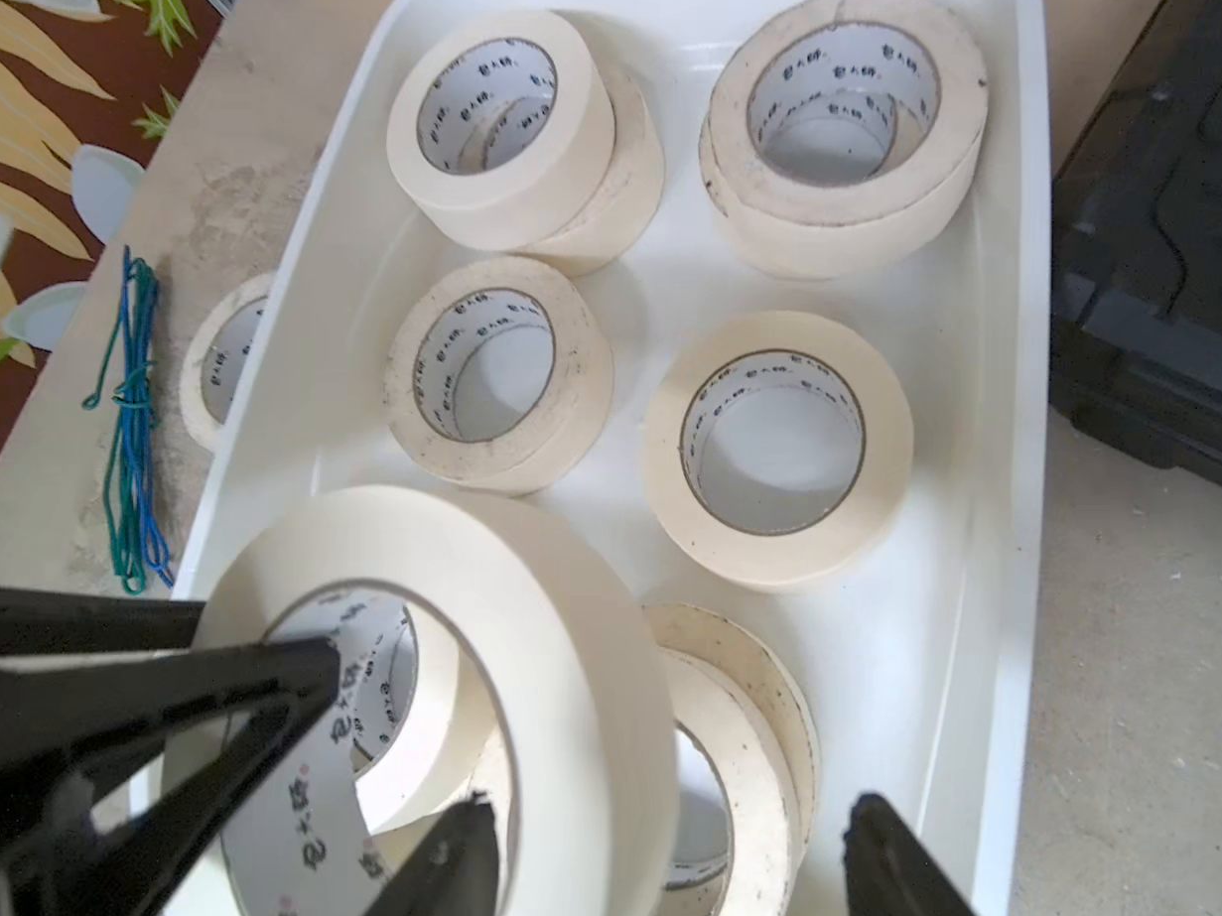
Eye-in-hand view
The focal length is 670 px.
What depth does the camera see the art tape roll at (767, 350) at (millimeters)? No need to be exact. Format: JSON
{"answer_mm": 305}
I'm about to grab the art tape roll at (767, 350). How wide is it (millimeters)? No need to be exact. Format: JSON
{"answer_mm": 115}
